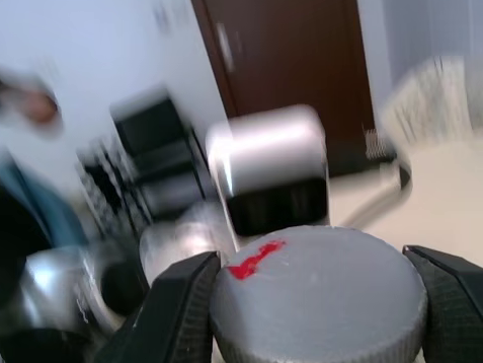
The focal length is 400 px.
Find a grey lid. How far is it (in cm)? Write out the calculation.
Location: (319, 307)
Opposite edges: (212, 312), (424, 312)
Size in pixels = 424 − 212 = 212 px
Real size ≈ 4.5 cm
Depth = focal length × real size ÷ size in pixels = 400 × 4.5 ÷ 212 = 8.5 cm
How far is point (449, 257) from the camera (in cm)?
9.2
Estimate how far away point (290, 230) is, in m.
0.11
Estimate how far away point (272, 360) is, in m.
0.07
